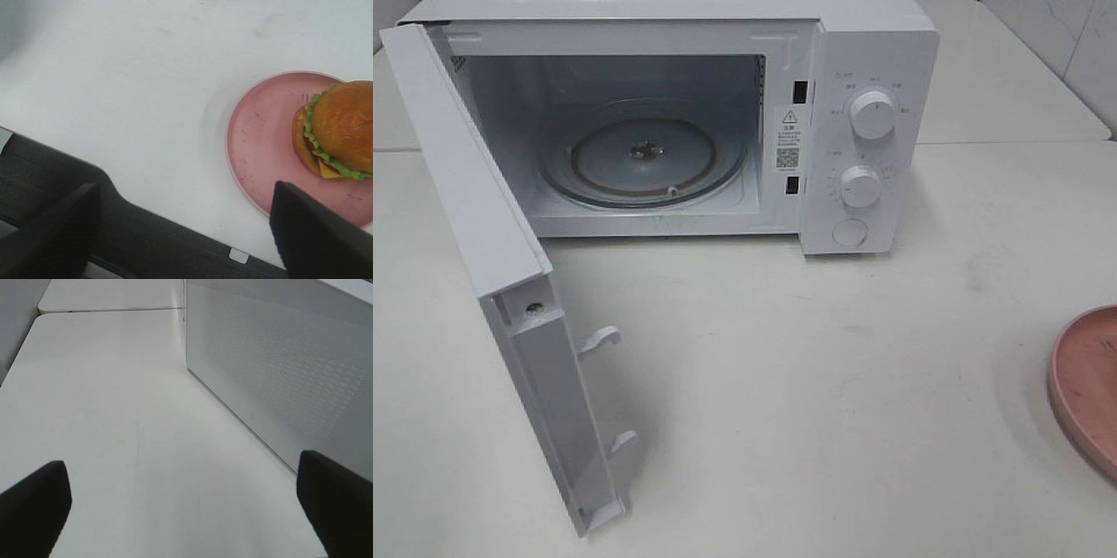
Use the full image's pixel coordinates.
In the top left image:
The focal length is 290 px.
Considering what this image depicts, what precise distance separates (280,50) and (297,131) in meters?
0.14

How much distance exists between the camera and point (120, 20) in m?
0.45

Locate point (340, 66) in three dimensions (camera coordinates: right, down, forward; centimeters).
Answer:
(22.5, -9.2, 43.0)

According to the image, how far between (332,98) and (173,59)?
0.22m

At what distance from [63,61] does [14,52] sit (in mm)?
75

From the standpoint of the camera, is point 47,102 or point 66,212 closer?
point 66,212

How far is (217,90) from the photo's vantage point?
1.350 ft

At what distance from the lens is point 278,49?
0.44 m

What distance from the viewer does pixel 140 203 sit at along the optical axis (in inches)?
13.91

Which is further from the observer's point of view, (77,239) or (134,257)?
(134,257)

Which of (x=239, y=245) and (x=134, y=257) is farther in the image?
(x=134, y=257)

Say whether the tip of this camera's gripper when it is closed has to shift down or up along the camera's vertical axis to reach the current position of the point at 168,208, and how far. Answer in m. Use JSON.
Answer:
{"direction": "down", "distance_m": 0.066}

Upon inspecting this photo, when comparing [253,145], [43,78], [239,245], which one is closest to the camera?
[239,245]

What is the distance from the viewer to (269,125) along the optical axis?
38.7 cm

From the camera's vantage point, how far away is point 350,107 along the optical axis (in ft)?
0.98

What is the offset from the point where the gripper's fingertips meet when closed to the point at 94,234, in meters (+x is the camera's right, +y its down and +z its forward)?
(-0.035, 0.009, -0.011)

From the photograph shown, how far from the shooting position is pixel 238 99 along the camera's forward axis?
407 mm

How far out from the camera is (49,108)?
15.60 inches

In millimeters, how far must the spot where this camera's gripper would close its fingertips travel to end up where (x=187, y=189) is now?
244

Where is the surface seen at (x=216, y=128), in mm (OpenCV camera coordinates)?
(40, 1, 390)

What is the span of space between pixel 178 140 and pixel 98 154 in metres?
0.10

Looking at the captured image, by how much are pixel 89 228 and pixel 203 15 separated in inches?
16.41

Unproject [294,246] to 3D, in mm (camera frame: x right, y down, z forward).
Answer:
(37, 41, 101)

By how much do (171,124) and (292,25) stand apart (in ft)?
0.81

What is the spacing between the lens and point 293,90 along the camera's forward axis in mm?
401

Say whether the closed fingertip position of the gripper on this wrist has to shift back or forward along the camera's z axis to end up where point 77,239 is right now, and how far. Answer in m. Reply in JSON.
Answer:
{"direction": "back", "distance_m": 0.025}

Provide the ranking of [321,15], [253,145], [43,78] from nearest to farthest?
[253,145] < [43,78] < [321,15]
